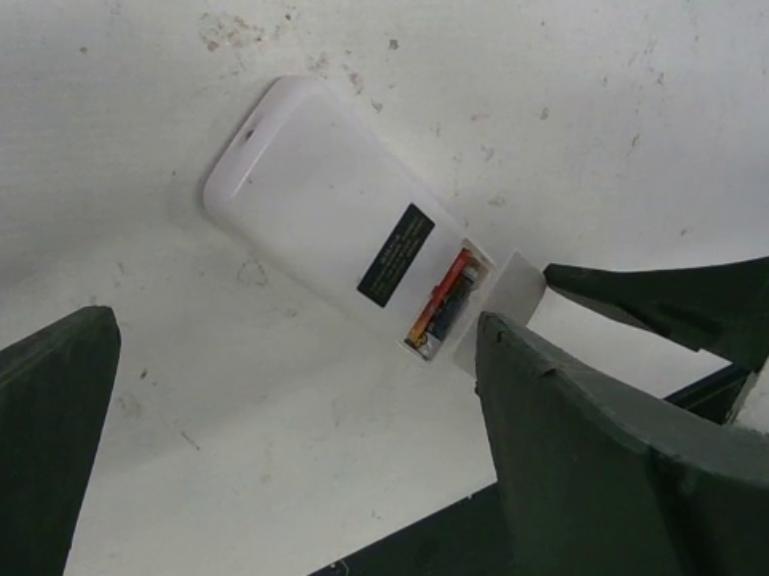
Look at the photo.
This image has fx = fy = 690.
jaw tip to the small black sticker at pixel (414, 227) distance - 4.5 in
